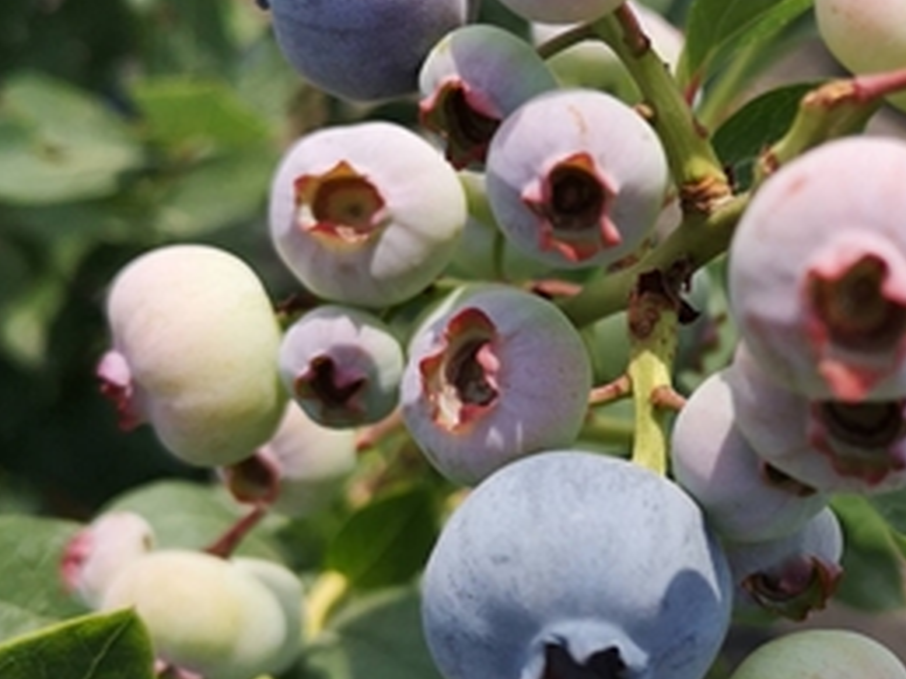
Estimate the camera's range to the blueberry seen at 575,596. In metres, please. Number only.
0.120
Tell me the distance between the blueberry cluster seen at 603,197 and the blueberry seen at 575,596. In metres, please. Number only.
0.022
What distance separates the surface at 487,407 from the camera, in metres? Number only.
0.130
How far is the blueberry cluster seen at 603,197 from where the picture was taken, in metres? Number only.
0.129
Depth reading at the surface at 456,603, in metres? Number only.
0.122
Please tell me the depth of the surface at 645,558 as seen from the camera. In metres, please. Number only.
0.121
